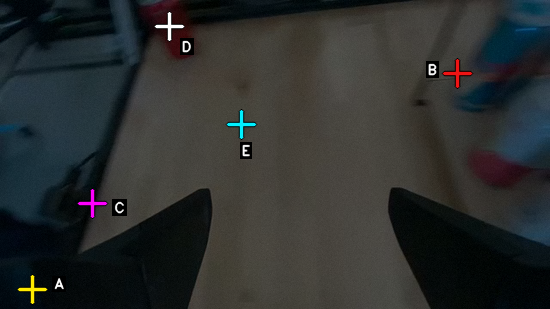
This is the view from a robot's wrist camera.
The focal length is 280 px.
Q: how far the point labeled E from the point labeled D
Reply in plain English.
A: The direct distance between the point labeled E and the point labeled D works out to 22.3 centimeters.
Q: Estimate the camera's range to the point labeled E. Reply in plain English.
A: The range from the camera to the point labeled E is 46.2 centimeters.
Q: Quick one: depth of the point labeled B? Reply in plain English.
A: The point labeled B is at a depth of 45.9 centimeters.
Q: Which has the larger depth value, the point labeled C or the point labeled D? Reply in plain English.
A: Comparing the point labeled C with the point labeled D, the object at greater depth is the point labeled D.
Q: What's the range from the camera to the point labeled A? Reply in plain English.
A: The point labeled A has a depth from the camera of 3.7 centimeters.
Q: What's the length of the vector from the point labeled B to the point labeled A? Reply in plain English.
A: In the real scene, the point labeled B and the point labeled A are separated by 56.1 centimeters, point to point.
